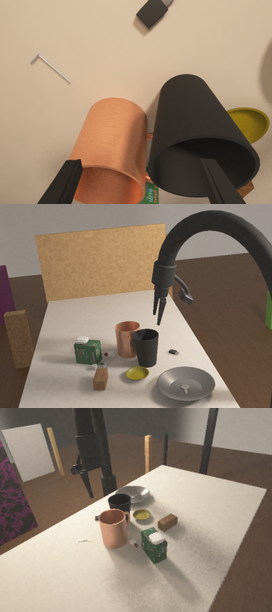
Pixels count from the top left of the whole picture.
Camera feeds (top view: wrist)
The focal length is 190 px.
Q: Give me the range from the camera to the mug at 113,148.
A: About 18.3 centimeters.
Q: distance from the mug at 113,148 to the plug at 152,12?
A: About 13.6 centimeters.
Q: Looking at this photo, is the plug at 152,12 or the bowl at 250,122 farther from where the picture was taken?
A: The bowl.
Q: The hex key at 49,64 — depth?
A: About 22.4 centimeters.
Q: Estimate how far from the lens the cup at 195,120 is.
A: About 14.2 centimeters.
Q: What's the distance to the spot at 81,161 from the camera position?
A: About 17.4 centimeters.
